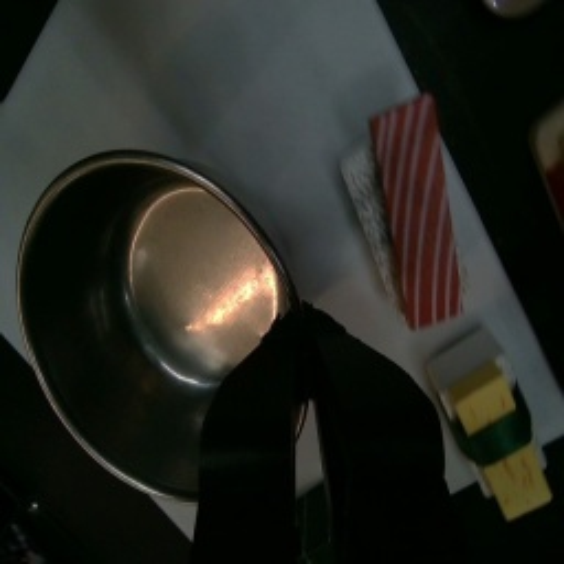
Q: How far is the spot at (155, 342) from where the picture was taken?
A: 17.0cm.
Q: How far is the red striped block at (419, 210) from where the picture was taken?
A: 15.3cm.
Q: How far is the spot at (364, 91) from where the picture was taken?
A: 17.3cm.
Q: How far is the spot at (56, 459) from where the picture was taken?
A: 27.8cm.
Q: How far is the spot at (38, 170) from where the picture was taken?
A: 20.5cm.
Q: How far is the spot at (300, 223) from where the picture was taken?
A: 19.7cm.
